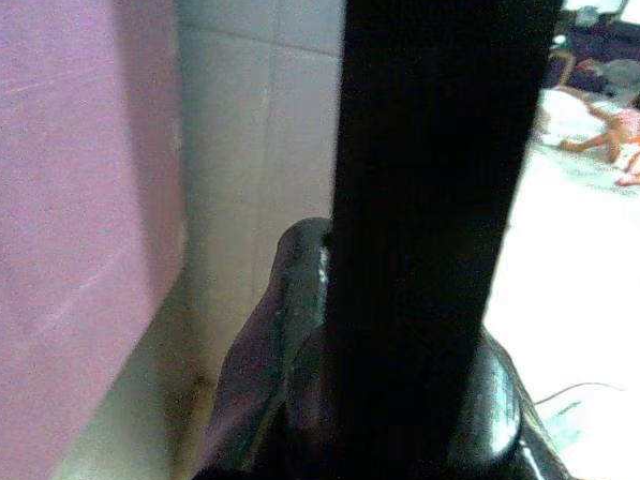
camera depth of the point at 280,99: 0.538 m
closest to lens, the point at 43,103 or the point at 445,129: the point at 445,129
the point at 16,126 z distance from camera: 0.247 m
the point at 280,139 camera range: 0.569 m
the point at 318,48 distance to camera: 0.498 m
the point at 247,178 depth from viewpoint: 0.609 m
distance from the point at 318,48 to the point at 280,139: 0.125 m
